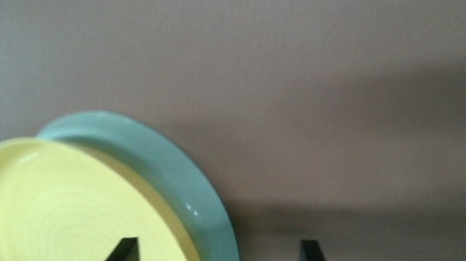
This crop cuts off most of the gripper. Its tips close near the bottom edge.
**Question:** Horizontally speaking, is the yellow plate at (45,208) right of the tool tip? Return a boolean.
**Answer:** false

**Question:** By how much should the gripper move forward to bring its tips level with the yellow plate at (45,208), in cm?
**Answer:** 9.4 cm

